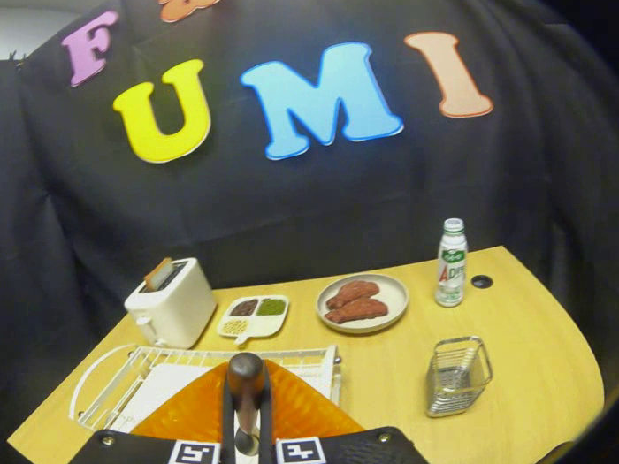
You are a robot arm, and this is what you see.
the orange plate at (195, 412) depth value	8 centimeters.
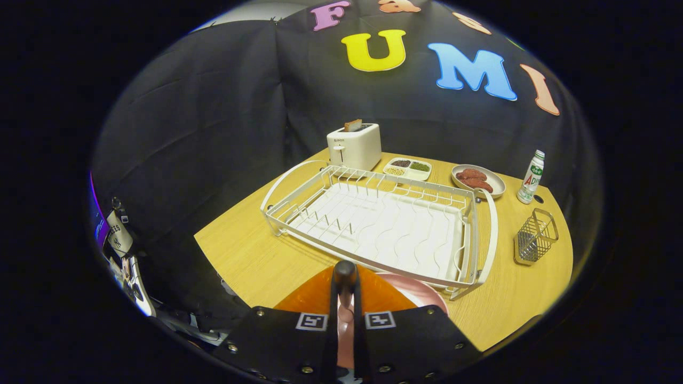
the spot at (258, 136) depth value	86 centimeters.
